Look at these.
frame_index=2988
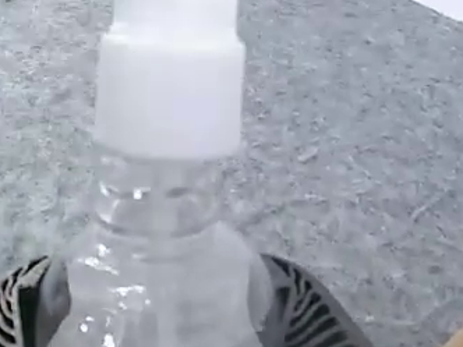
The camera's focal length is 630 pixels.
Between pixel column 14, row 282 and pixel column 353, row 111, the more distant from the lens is pixel column 353, row 111.
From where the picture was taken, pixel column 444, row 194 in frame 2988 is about 337 mm away.
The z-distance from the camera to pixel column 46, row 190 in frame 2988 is 320 mm.
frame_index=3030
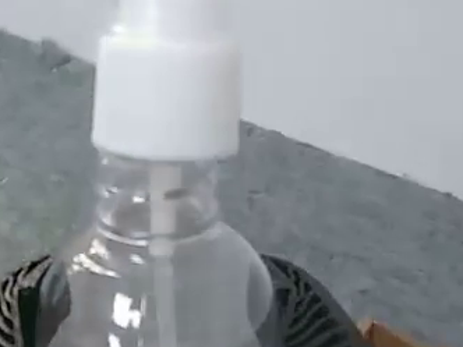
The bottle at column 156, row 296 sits 107 mm from the camera.
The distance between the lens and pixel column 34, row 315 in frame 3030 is 109 mm.
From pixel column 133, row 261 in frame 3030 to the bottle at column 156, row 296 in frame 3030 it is 7 mm.
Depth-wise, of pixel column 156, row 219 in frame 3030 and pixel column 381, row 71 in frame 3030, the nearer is pixel column 156, row 219 in frame 3030.
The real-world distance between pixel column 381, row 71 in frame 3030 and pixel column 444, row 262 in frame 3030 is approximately 161 mm.
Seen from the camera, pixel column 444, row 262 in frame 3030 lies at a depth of 479 mm.
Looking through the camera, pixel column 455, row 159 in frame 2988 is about 354 mm away.
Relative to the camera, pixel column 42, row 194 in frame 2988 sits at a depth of 318 mm.
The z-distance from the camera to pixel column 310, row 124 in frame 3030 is 582 mm.
